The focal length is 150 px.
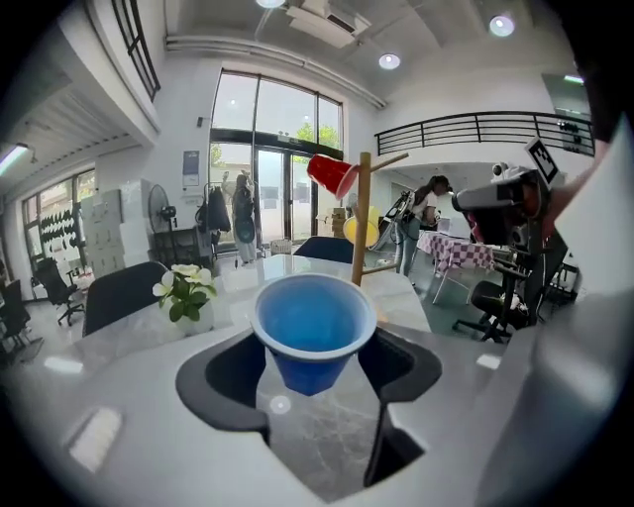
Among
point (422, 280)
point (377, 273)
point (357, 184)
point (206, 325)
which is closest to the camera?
point (206, 325)

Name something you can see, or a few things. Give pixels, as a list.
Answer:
- blue cup [313, 331]

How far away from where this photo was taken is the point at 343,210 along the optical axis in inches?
140.78

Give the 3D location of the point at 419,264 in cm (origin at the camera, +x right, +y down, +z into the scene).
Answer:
(211.9, 30.2, 257.4)

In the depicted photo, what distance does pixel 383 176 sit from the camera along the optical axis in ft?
15.73

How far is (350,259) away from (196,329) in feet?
2.18

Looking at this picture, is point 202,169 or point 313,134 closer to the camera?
point 202,169

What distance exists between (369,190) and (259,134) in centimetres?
370.8

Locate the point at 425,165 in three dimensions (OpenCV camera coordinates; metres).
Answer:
(3.160, -2.348, 3.253)

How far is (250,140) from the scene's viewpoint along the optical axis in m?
2.65

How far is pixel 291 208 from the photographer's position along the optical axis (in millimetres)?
3608

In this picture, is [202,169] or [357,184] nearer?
[202,169]

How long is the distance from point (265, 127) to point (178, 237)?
116.40 inches

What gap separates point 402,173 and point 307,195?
4316 millimetres

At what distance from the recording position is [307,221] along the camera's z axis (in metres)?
3.97

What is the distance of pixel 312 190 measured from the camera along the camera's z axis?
3814 mm

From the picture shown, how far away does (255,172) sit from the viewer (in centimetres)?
292.2

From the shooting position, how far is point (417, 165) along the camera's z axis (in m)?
3.39
